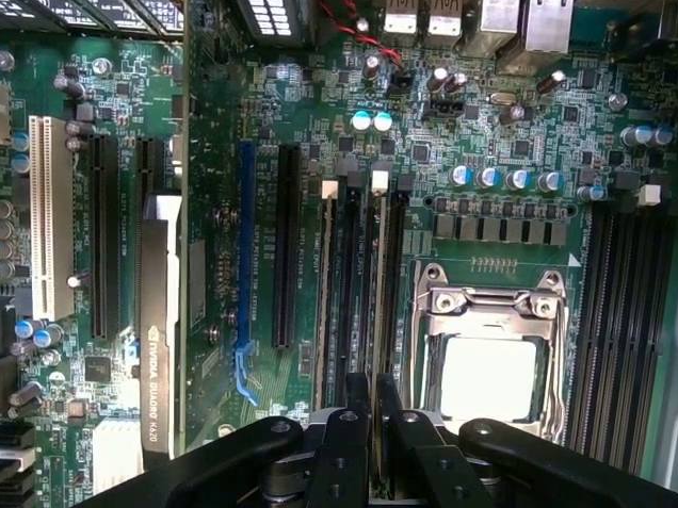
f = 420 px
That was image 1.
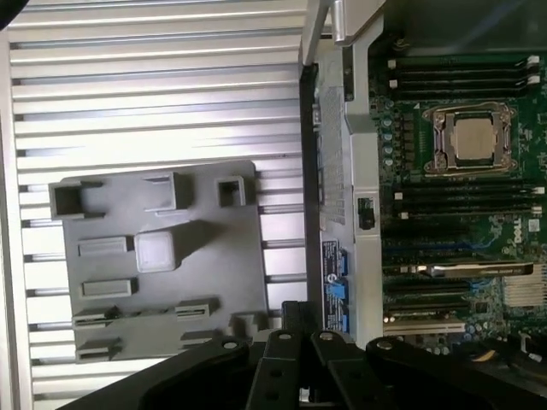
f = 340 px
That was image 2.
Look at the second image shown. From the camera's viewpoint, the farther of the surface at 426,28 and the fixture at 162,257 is the surface at 426,28.
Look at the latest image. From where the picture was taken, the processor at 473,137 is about 0.351 meters away.
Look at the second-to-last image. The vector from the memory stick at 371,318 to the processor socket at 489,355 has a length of 0.057 meters.
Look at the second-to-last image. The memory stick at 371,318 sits 0.192 meters from the camera.
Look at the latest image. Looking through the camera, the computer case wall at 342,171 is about 0.239 meters away.
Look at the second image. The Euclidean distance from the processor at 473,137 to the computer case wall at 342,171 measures 0.202 meters.
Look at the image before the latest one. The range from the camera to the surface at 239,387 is 0.183 meters.
